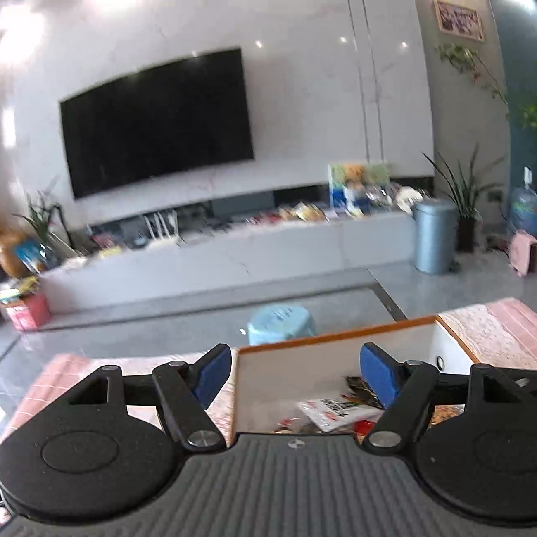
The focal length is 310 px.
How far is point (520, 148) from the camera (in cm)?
177.8
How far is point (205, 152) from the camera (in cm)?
156.7
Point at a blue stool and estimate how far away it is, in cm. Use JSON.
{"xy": [276, 323], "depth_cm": 110.3}
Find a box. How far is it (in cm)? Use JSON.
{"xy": [276, 375], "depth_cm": 41.3}
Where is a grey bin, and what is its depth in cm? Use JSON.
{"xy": [435, 217], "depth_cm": 149.3}
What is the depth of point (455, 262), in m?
1.639
